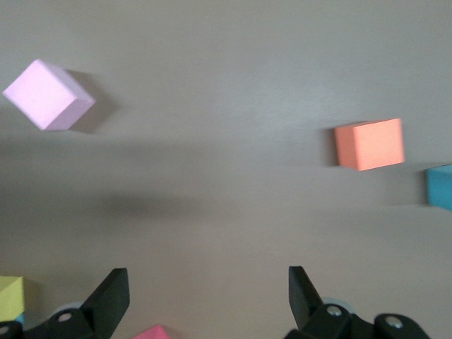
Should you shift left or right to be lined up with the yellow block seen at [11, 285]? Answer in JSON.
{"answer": "left"}

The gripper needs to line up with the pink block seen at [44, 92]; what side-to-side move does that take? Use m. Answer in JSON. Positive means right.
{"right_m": -0.210}

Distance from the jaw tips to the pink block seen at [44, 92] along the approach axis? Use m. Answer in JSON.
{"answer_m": 0.185}

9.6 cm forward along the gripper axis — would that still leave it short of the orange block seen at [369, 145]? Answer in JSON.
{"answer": true}

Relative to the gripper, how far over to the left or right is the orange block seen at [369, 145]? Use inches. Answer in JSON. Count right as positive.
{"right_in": 7.8}

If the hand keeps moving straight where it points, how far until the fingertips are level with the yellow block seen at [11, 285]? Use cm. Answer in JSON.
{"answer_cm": 23.0}

